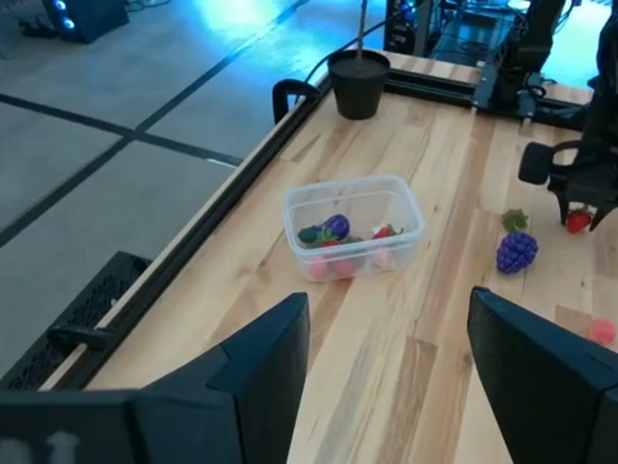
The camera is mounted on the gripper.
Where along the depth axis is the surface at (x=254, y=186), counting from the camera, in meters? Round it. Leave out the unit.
0.71
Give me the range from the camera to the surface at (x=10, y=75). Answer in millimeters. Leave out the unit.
2885
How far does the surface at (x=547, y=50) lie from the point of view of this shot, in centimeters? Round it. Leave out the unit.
70
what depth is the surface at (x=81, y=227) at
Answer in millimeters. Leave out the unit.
1854
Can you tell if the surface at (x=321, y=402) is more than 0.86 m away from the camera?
No
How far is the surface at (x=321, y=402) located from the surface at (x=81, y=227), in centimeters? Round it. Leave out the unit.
171
